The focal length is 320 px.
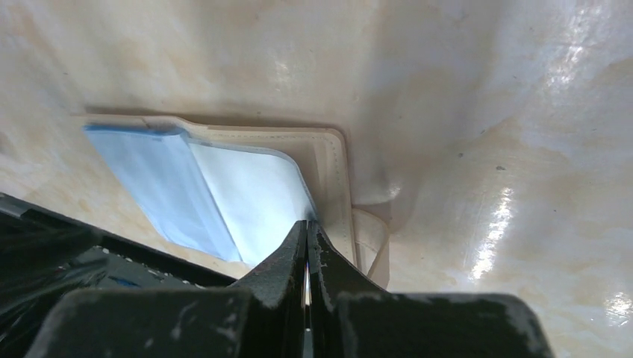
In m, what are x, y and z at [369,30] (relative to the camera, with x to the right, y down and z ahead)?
(0.015, -0.044, 0.093)

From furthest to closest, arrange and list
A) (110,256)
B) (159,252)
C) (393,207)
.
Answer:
(110,256) → (159,252) → (393,207)

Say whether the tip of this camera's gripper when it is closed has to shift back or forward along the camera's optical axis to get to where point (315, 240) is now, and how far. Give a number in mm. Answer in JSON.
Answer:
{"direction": "back", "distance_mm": 34}

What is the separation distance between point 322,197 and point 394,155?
3.9cm

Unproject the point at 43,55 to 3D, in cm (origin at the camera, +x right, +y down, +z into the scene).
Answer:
(-13.9, -6.4, 16.2)

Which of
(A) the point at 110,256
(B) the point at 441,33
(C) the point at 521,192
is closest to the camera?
(B) the point at 441,33

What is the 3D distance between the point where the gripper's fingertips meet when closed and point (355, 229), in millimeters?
22

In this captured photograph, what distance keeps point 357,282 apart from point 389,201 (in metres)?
0.059

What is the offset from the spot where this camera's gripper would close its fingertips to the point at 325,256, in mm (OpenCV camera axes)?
(7, 2, -50)

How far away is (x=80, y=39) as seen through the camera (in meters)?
0.144

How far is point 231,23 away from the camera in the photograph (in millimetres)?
109

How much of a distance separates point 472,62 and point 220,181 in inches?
4.72

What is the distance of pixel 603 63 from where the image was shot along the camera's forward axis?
3.03 inches

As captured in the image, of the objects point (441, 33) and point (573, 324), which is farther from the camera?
point (573, 324)

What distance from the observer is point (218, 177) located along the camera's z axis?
6.22 inches

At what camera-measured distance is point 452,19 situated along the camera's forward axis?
83 mm

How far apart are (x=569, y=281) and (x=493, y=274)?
0.085 ft

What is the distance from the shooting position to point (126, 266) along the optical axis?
0.335 meters

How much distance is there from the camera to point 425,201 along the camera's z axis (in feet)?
0.412

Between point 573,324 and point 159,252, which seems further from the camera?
point 159,252

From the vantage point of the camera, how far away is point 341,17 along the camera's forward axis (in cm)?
9.4

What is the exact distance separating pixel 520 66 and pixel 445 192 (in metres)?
0.049

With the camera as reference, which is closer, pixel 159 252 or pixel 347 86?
pixel 347 86

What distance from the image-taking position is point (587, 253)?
112mm

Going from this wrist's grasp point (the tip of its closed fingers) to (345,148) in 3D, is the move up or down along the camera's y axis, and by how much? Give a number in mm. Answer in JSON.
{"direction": "up", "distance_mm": 33}

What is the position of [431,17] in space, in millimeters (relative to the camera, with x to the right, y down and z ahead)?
(30, -43, 85)

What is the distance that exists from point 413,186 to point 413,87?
0.131 ft
